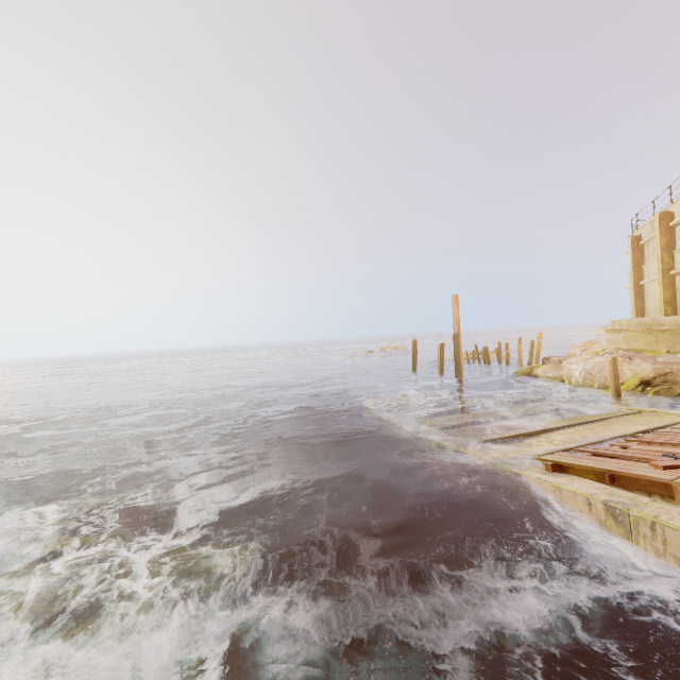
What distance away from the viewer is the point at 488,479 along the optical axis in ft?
23.4

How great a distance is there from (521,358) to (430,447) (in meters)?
17.2

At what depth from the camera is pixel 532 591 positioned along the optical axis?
15.0ft

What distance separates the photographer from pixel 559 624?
4.10 meters

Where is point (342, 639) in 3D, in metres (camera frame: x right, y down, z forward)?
(0.03, 3.54, 4.03)

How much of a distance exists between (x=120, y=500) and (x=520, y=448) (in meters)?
9.93

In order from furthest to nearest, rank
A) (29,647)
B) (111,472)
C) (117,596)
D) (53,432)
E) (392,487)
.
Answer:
1. (53,432)
2. (111,472)
3. (392,487)
4. (117,596)
5. (29,647)

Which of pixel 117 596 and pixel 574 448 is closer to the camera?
pixel 117 596

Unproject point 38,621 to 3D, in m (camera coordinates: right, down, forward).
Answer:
(-3.62, 3.37, 4.08)

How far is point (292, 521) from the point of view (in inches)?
273

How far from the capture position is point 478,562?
17.1ft

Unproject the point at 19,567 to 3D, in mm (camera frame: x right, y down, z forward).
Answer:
(-4928, 3506, 5230)

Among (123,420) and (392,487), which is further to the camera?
(123,420)

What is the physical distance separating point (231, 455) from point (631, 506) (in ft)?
34.9

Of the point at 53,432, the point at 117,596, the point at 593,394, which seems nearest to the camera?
the point at 117,596

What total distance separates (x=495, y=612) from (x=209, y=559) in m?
4.13

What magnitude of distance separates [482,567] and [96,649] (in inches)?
196

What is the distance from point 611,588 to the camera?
4.47m

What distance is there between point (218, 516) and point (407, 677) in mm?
4835

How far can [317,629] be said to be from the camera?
418 centimetres

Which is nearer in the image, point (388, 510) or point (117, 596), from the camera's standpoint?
point (117, 596)

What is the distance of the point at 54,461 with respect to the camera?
12.2m

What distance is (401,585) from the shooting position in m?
4.88
